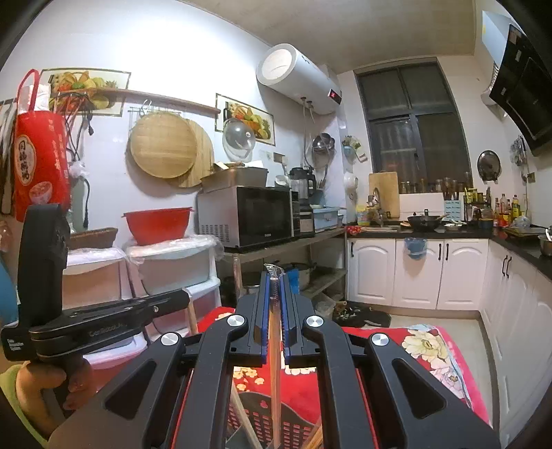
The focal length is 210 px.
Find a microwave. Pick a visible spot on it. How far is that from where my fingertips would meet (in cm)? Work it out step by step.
Where the fingertips would meet: at (275, 285), depth ≈ 12.9 cm
Microwave: at (248, 219), depth ≈ 91.7 cm
Ahead = object depth - fingertip depth = 91.7 - 12.9 = 78.8 cm
Right of the fingertips ≈ -11.4 cm
Down from the fingertips ≈ -7.0 cm
Distance = √(ahead² + right² + down²) = √(78.8² + (-11.4)² + (-7.0)²) = 79.9 cm
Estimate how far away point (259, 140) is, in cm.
148.9
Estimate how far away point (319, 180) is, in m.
2.050
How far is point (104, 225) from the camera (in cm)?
72.1
